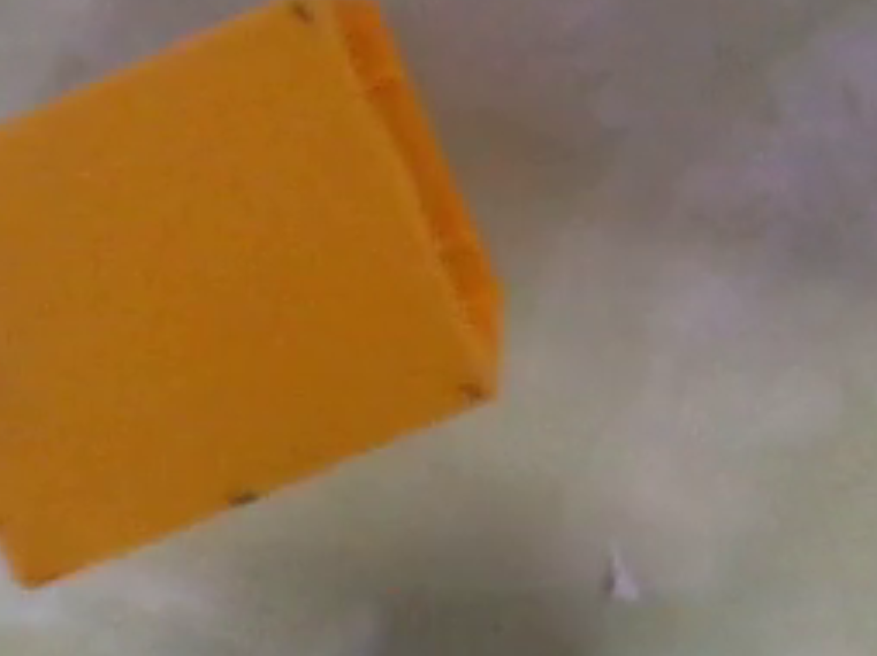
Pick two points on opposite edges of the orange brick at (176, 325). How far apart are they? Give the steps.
True size ≈ 3.5 cm
Edges: (72, 90), (254, 500)
Size in the image = √((254 − 72)² + (500 − 90)²) = 449 px
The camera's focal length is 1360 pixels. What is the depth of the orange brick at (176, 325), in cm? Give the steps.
Depth = focal length × true size ÷ size in the image = 1360 × 3.5 ÷ 449 = 10.6 cm
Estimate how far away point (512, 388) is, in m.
0.128
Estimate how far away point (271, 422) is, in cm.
10.5
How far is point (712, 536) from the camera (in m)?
0.129
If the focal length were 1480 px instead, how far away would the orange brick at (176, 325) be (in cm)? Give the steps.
Depth = focal length × true size ÷ size in the image = 1480 × 3.5 ÷ 449 = 11.5 cm
